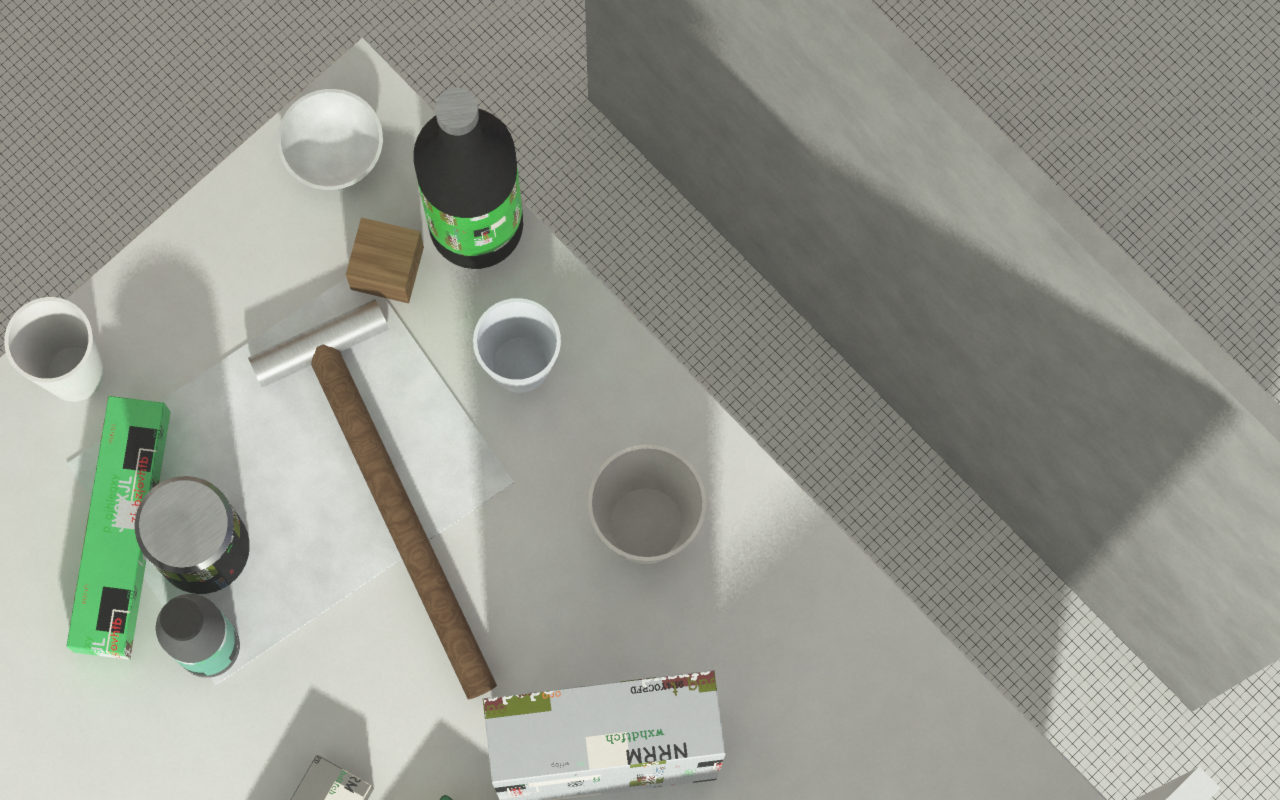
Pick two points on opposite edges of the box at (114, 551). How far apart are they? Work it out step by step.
Real size: about 20.0 cm
Edges: (97, 655), (140, 400)
Size in pixels = sqrt((140 - 97)^2 + (655 - 400)^2) = 259 px
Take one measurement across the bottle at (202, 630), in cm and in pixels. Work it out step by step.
Real size: about 4.9 cm
Edges: (174, 659), (221, 612)
Size in pixels = sqrt((221 - 174)^2 + (659 - 612)^2) = 66 px
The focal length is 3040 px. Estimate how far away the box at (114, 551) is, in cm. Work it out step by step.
Depth = focal length * real size / size in pixels = 3040 * 20.0 / 259 = 234.7 cm
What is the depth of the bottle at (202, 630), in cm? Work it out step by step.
Depth = focal length * real size / size in pixels = 3040 * 4.9 / 66 = 225.7 cm
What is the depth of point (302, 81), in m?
3.215
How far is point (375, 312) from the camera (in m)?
2.387
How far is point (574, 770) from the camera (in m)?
2.138
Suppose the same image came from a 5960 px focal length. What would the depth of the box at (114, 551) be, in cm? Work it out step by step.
Depth = focal length * real size / size in pixels = 5960 * 20.0 / 259 = 460.2 cm
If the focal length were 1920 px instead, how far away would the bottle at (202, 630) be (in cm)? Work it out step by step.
Depth = focal length * real size / size in pixels = 1920 * 4.9 / 66 = 142.5 cm
